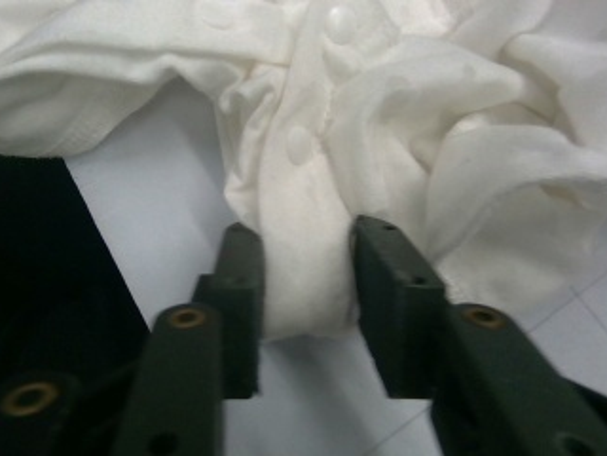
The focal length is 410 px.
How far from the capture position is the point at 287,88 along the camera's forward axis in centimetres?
11.6

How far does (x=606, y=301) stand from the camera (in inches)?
5.05

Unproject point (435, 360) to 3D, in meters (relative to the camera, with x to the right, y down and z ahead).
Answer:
(0.023, 0.023, 0.075)

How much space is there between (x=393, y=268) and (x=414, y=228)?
0.037 meters

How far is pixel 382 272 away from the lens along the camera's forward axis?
0.084 m

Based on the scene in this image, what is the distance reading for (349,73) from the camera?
119mm

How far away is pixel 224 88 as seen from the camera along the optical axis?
0.378 feet

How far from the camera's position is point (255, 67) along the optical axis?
118 mm

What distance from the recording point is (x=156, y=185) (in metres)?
0.124

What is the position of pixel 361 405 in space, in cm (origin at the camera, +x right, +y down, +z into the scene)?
(1.6, 5.1, 12.0)

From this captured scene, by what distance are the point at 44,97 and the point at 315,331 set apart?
0.091 m

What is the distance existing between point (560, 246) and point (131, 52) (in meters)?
0.117

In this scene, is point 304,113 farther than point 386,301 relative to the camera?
Yes

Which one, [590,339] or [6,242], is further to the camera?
[6,242]

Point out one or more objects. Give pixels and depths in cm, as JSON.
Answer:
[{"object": "snap placket", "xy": [300, 276], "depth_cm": 9.8}]

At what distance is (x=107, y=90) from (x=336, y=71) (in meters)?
0.064

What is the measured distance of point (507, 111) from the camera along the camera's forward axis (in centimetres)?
12.4

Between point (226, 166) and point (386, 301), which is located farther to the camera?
point (226, 166)
